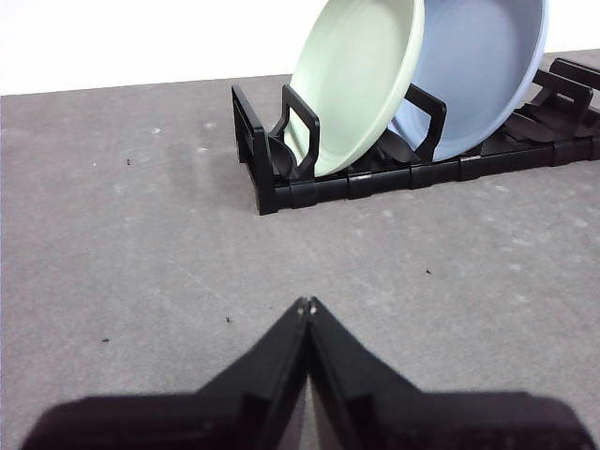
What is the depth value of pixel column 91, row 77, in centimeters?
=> ~64.0 cm
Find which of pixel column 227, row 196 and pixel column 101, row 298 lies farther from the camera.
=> pixel column 227, row 196
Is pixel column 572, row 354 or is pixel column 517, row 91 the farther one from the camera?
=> pixel column 517, row 91
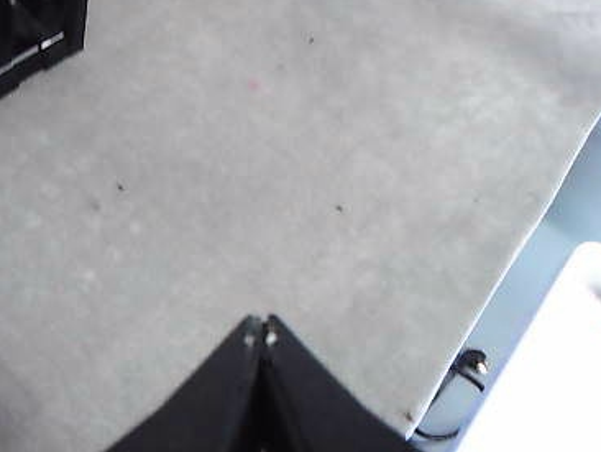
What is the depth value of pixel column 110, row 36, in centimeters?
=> ~59.9 cm
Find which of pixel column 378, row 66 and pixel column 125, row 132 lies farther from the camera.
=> pixel column 378, row 66
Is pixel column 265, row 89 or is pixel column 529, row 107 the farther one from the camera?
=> pixel column 529, row 107
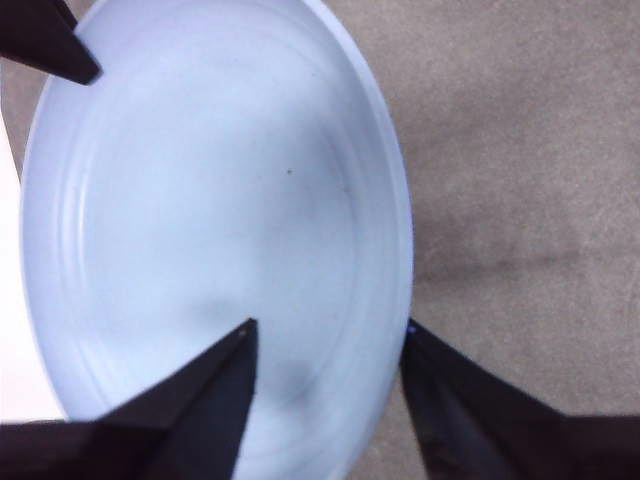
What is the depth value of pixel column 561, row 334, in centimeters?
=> ~25.9 cm
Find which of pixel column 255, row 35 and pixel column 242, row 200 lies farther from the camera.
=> pixel column 242, row 200
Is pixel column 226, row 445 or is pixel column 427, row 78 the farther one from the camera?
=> pixel column 427, row 78
